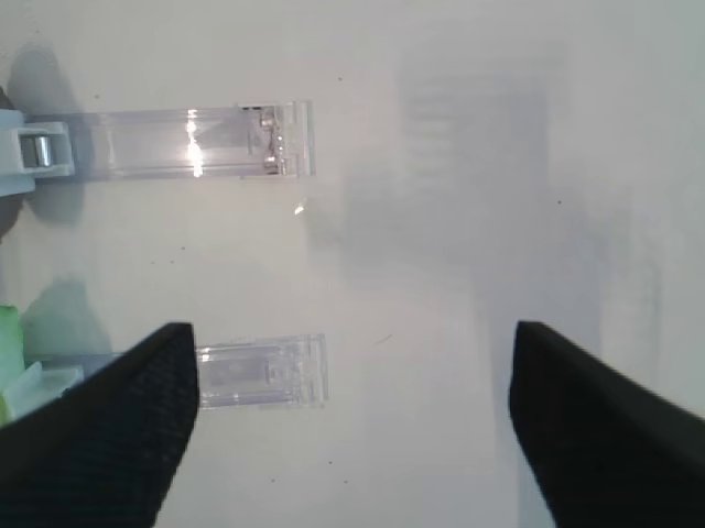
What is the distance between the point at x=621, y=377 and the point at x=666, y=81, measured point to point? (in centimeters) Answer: It comes to 23.6 centimeters.
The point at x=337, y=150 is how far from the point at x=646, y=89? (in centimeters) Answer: Straight line: 15.9 centimeters.
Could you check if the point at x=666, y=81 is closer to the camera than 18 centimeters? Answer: no
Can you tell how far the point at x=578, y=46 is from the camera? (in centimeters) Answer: Looks like 26.9 centimeters.
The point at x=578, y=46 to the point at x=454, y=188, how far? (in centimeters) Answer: I get 9.2 centimeters.
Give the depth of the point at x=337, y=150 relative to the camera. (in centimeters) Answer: Somewhere near 27.5 centimeters.
